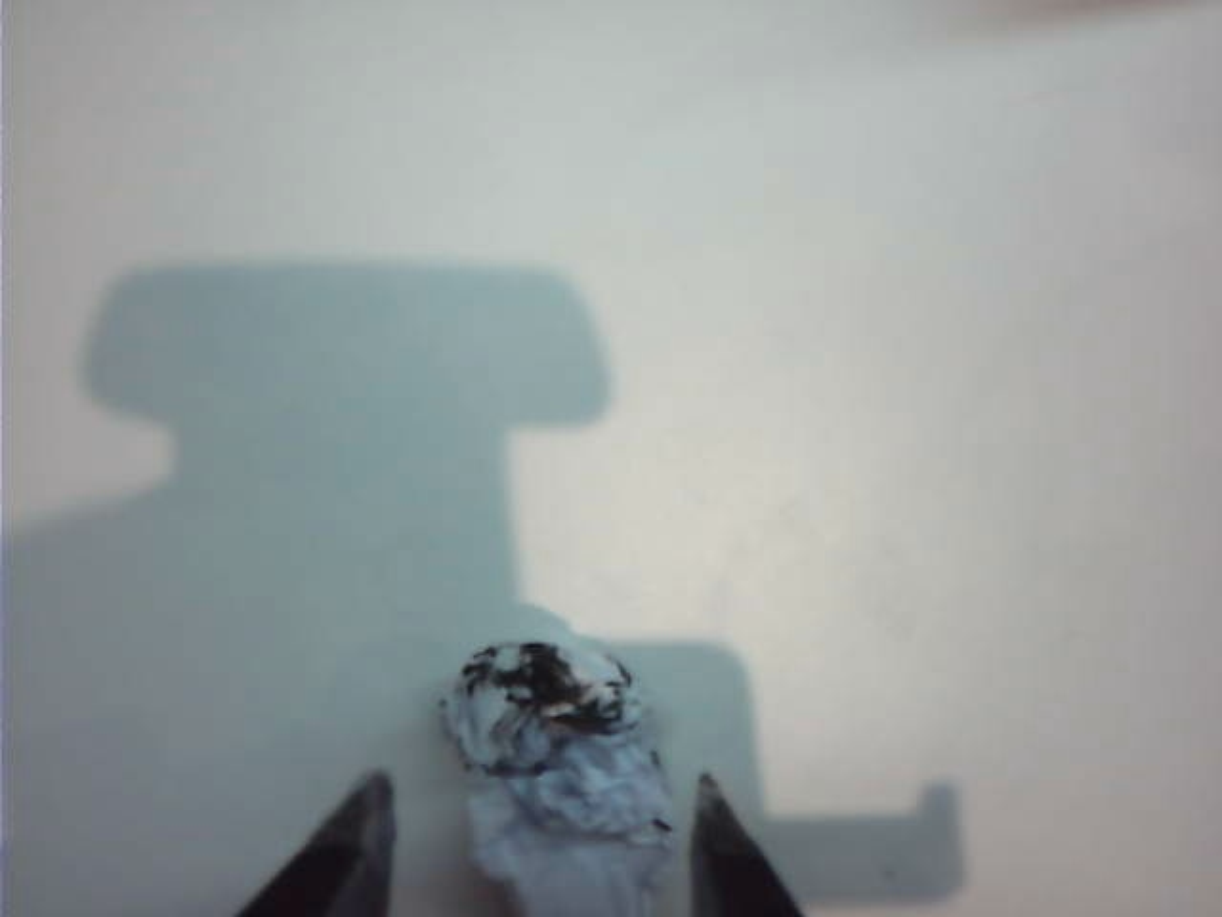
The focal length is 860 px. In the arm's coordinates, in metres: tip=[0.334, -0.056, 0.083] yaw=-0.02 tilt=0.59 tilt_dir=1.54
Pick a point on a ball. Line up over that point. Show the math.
Ball: pixel (556, 736)
Going straight down, the gripper lands at: (562, 737)
Gap right in the image ≈ -0.001 m
Gap up in the image ≈ 0.000 m
Image right, in the arm's axes = (cos(yaw), sin(yaw)) = (cos(-0.02), sin(-0.02)) = (1.000, -0.020)
Image up, in the arm's axes = (-sin(yaw), cos(yaw)) = (0.020, 1.000)
Move = gap right × image right + gap up × image up = -0.001 × (1.000, -0.020) + 0.000 × (0.020, 1.000) = (-0.001, 0.000) m
Target = tip + move = (0.334, -0.056) + (-0.001, 0.000) = (0.333, -0.056) m
Length of the move = √((-0.001)² + 0.000²) = 0.001 m
Lined up to begin with (within 0.02 m)? 0.001 < 0.02, so yes
